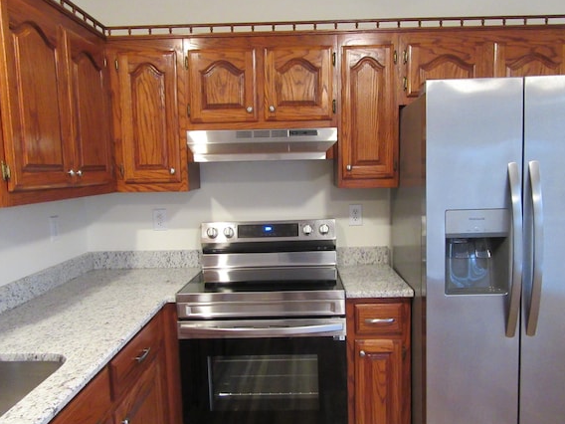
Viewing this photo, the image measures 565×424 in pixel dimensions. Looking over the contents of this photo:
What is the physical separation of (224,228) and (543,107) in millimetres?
1564

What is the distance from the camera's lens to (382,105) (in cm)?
201

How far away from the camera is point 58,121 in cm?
158

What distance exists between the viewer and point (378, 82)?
6.59 feet

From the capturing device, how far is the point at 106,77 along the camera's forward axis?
6.66ft

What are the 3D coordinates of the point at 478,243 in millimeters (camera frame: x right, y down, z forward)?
(851, 136, 1723)

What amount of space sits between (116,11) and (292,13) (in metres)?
1.02

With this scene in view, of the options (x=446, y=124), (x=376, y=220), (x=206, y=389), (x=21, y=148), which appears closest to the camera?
(x=21, y=148)

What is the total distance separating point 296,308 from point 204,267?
588mm

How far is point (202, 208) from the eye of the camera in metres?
2.41

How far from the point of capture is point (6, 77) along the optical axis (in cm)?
128

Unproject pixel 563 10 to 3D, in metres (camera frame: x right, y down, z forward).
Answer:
(1.57, -1.13, 2.25)

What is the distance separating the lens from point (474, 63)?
1.97m

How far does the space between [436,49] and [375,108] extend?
406 mm

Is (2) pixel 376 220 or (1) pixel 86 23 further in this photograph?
(2) pixel 376 220

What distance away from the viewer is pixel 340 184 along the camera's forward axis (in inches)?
80.9

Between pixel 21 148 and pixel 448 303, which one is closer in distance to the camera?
pixel 21 148

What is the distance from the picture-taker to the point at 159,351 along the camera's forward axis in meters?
1.78

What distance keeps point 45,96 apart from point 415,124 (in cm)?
148

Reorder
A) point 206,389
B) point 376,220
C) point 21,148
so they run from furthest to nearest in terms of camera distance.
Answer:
point 376,220, point 206,389, point 21,148

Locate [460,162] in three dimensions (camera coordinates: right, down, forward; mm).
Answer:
(713, -197, 1603)

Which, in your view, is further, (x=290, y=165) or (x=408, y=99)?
(x=290, y=165)

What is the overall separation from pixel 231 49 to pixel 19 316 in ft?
5.00
